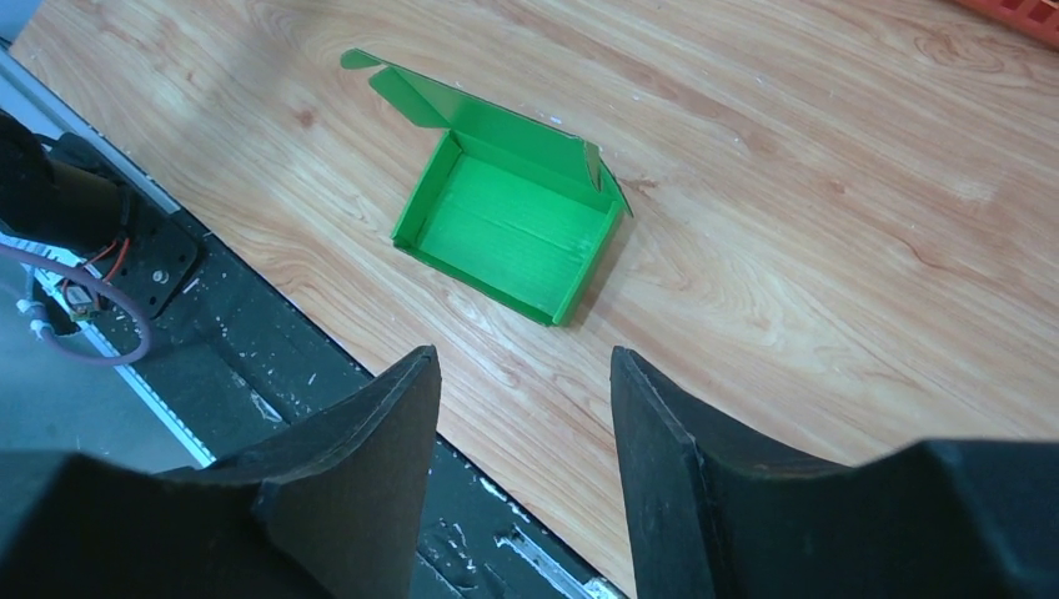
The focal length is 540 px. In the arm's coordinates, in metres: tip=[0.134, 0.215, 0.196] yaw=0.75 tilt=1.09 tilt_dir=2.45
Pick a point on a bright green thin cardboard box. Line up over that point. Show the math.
Bright green thin cardboard box: at (516, 206)
Going straight down, the gripper lands at: (593, 382)
Offset right in the image ~ -0.047 m
Offset up in the image ~ 0.115 m
Image right, in the arm's axes = (cos(yaw), sin(yaw)) = (cos(0.75), sin(0.75)) = (0.732, 0.682)
Image up, in the arm's axes = (-sin(yaw), cos(yaw)) = (-0.682, 0.732)
Move = offset right * image right + offset up * image up = -0.047 * (0.732, 0.682) + 0.115 * (-0.682, 0.732) = (-0.113, 0.052) m
Target = tip + move = (0.134, 0.215) + (-0.113, 0.052) = (0.021, 0.267) m
Length of the move = sqrt((-0.113)**2 + 0.052**2) = 0.124 m
Lined up before moving (within 0.02 m)? 0.124 >= 0.02, so no
